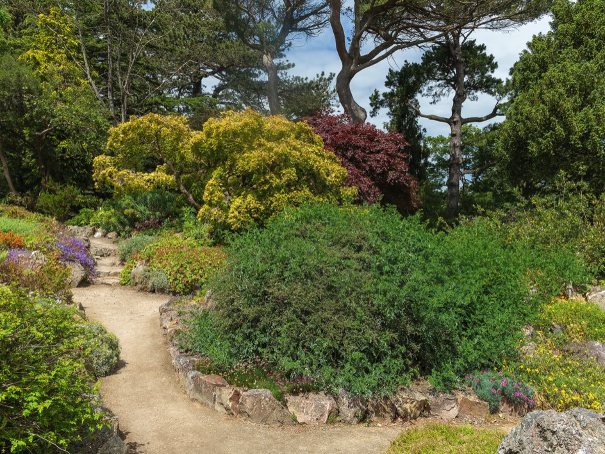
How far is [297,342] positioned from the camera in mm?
6029

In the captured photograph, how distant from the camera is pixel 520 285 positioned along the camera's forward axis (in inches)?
292

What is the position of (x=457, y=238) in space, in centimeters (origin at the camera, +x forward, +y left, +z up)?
(951, -331, -25)

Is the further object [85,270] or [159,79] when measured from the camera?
[159,79]

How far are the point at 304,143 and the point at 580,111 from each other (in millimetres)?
7253

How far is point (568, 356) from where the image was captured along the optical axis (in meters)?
6.28

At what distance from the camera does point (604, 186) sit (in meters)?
11.3

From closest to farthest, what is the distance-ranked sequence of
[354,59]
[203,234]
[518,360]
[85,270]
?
[518,360]
[85,270]
[203,234]
[354,59]

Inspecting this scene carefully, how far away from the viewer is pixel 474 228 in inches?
404

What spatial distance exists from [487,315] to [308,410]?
3.15 m

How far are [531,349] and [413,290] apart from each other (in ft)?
6.85

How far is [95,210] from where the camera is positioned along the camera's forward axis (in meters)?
18.5

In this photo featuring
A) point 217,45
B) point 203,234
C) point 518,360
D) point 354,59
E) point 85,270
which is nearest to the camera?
point 518,360

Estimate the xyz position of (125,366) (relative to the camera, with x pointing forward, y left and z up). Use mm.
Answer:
(6994, 2685, -2125)

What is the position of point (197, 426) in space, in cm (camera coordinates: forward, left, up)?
(541, 124, -237)

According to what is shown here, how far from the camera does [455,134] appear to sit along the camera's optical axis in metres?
18.5

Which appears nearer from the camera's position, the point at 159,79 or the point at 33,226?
the point at 33,226

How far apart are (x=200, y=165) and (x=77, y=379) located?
37.6ft

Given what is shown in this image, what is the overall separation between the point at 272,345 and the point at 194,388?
3.81 feet

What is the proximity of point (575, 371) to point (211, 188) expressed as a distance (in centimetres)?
930

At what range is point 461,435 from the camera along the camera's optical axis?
4679 mm

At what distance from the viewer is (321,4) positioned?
726 inches

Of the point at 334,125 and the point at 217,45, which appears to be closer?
the point at 334,125
